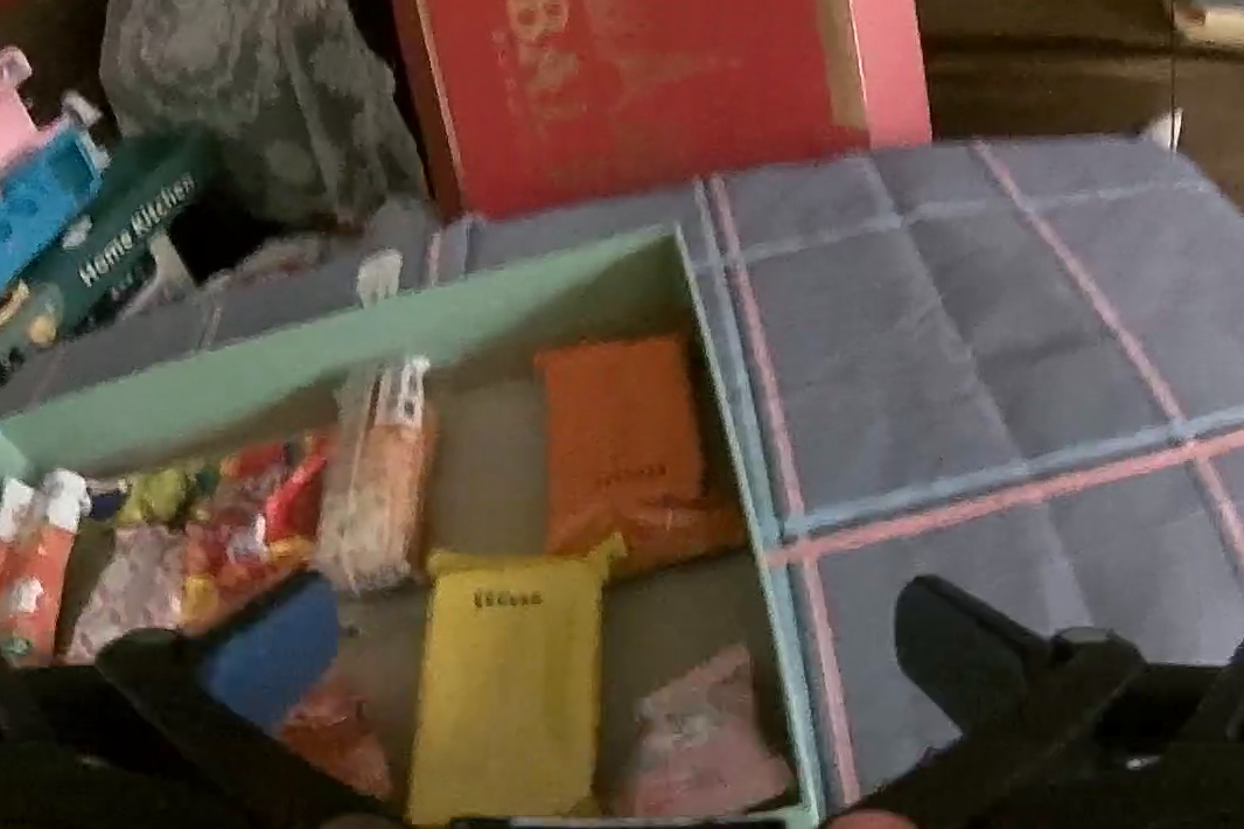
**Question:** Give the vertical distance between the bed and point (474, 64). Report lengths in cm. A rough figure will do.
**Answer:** 6

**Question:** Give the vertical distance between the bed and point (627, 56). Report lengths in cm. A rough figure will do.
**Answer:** 5

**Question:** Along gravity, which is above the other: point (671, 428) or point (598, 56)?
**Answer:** point (598, 56)

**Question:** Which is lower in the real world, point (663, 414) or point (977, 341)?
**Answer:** point (977, 341)

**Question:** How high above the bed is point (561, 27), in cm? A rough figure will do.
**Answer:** 7

